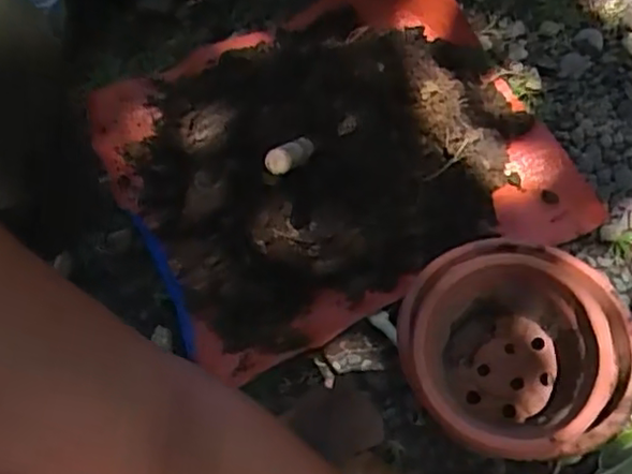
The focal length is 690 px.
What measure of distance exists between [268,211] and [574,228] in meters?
0.354

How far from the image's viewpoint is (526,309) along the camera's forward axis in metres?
0.631

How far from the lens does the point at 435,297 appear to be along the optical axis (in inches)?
22.63

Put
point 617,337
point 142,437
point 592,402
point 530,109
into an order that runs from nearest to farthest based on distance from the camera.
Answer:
point 142,437 → point 592,402 → point 617,337 → point 530,109

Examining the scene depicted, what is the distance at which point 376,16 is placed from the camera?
37.68 inches

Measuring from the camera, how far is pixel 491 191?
823 mm

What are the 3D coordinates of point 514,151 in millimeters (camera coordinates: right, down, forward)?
(244, -105, 844)

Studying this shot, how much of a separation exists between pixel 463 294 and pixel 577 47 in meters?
0.529

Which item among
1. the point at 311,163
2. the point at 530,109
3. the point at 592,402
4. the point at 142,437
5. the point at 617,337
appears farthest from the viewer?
the point at 530,109

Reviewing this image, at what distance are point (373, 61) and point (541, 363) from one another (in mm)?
382

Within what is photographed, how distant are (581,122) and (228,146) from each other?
0.455m

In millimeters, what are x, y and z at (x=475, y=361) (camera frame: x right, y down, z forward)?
(150, 117, 644)

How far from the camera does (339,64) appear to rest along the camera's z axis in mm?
807

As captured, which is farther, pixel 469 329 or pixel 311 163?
pixel 311 163

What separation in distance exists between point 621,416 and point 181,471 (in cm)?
39.9

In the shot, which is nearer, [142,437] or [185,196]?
[142,437]

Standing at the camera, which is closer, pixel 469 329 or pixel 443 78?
pixel 469 329

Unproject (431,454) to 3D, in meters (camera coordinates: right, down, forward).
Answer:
(0.115, 0.215, 0.679)

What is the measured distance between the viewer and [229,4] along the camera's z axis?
40.80 inches

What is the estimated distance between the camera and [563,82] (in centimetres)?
93.1

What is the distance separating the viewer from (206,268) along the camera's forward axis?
77.2 centimetres

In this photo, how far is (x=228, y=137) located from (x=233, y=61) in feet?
0.557

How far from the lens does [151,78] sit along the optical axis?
3.156ft
